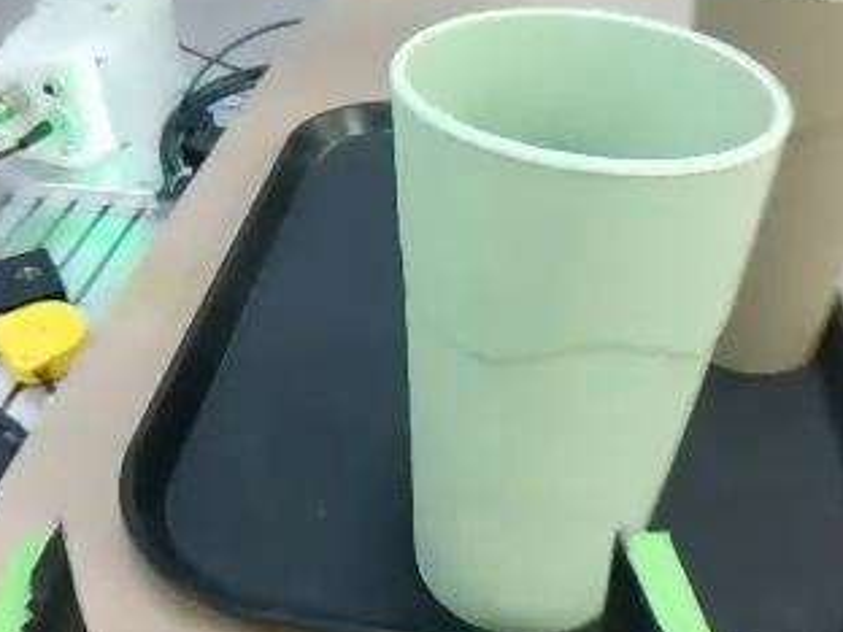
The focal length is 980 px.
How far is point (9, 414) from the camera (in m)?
0.562
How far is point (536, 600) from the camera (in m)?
0.260
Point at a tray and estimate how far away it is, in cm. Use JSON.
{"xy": [263, 465], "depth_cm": 33.1}
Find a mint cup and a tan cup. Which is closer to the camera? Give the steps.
Mint cup: at (617, 241), depth ≈ 18.0 cm
Tan cup: at (833, 17), depth ≈ 26.7 cm
Comparison: 18.0 < 26.7
Answer: mint cup
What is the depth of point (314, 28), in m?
0.674
